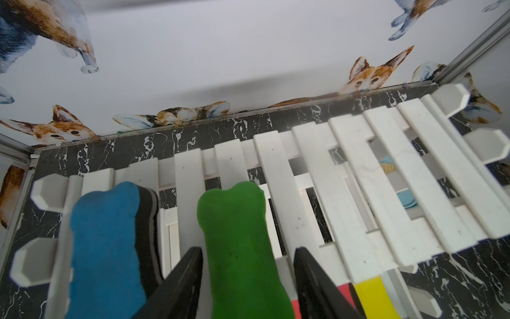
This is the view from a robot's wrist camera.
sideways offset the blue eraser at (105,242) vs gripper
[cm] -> left: 7.2 cm
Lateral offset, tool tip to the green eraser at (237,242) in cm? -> left: 0.6 cm
